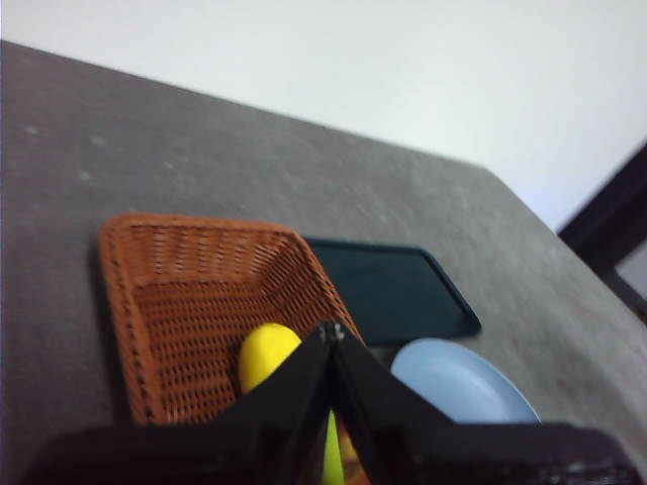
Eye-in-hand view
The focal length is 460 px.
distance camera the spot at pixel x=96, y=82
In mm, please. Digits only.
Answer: 624
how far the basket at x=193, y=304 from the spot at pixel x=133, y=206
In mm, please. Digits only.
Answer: 145
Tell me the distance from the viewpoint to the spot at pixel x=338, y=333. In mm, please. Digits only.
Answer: 120
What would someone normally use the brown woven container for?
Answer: It is normally used for holding or carrying things such as fruit or bread.
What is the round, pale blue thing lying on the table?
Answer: A plate
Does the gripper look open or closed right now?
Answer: It looks closed, with its finger tips meeting in the middle.
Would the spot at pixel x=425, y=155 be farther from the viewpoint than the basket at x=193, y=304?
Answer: Yes
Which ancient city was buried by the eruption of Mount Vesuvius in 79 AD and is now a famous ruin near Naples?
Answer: Pompeii was buried by that eruption.
